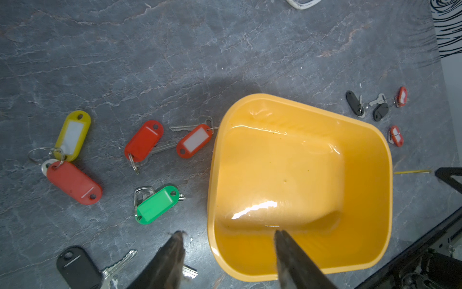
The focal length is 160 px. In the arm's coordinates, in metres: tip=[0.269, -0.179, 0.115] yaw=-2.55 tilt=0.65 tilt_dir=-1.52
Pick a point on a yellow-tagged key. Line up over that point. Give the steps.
Yellow-tagged key: pixel (77, 121)
Spot straight below the gripper: (197, 197)
Offset right in the picture ≈ -0.118 m
Offset up in the picture ≈ 0.078 m
Picture right, in the arm's axes = (cos(yaw), sin(yaw)) = (cos(-2.55), sin(-2.55)) = (-0.830, -0.558)
Picture up, in the arm's axes = (-sin(yaw), cos(yaw)) = (0.558, -0.830)
Move = offset right × picture right + offset up × picture up = -0.118 × (-0.830, -0.558) + 0.078 × (0.558, -0.830) = (0.141, 0.001) m
Goal = tip + move = (0.269, -0.179) + (0.141, 0.001) = (0.410, -0.178) m
Distance to move = √(0.141² + 0.001²) = 0.141 m
Lined up to begin with (within 0.02 m)? 0.141 ≥ 0.02, so no
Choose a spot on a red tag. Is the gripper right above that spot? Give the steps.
Red tag: pixel (66, 177)
Spot straight below the gripper: (197, 197)
Offset right in the picture ≈ -0.122 m
Offset up in the picture ≈ 0.029 m
Picture right, in the arm's axes = (cos(yaw), sin(yaw)) = (cos(-2.55), sin(-2.55)) = (-0.830, -0.558)
Picture up, in the arm's axes = (-sin(yaw), cos(yaw)) = (0.558, -0.830)
Move = offset right × picture right + offset up × picture up = -0.122 × (-0.830, -0.558) + 0.029 × (0.558, -0.830) = (0.117, 0.044) m
Goal = tip + move = (0.269, -0.179) + (0.117, 0.044) = (0.386, -0.135) m
Distance to move = √(0.117² + 0.044²) = 0.125 m
Lined up (within 0.02 m)? 0.125 ≥ 0.02, so no
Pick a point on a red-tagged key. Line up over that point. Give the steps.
Red-tagged key: pixel (198, 137)
Spot straight below the gripper: (197, 197)
Offset right in the picture ≈ 0.000 m
Offset up in the picture ≈ 0.068 m
Picture right, in the arm's axes = (cos(yaw), sin(yaw)) = (cos(-2.55), sin(-2.55)) = (-0.830, -0.558)
Picture up, in the arm's axes = (-sin(yaw), cos(yaw)) = (0.558, -0.830)
Move = offset right × picture right + offset up × picture up = 0.000 × (-0.830, -0.558) + 0.068 × (0.558, -0.830) = (0.038, -0.056) m
Goal = tip + move = (0.269, -0.179) + (0.038, -0.056) = (0.307, -0.235) m
Distance to move = √(0.038² + (-0.056)²) = 0.068 m
Lined up to begin with (within 0.02 m)? 0.068 ≥ 0.02, so no
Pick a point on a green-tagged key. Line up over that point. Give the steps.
Green-tagged key: pixel (153, 203)
Spot straight below the gripper: (197, 197)
Offset right in the picture ≈ -0.049 m
Offset up in the picture ≈ -0.001 m
Picture right, in the arm's axes = (cos(yaw), sin(yaw)) = (cos(-2.55), sin(-2.55)) = (-0.830, -0.558)
Picture up, in the arm's axes = (-sin(yaw), cos(yaw)) = (0.558, -0.830)
Move = offset right × picture right + offset up × picture up = -0.049 × (-0.830, -0.558) + (-0.001) × (0.558, -0.830) = (0.040, 0.028) m
Goal = tip + move = (0.269, -0.179) + (0.040, 0.028) = (0.309, -0.151) m
Distance to move = √(0.040² + 0.028²) = 0.049 m
Lined up to begin with (within 0.02 m)? 0.049 ≥ 0.02, so no
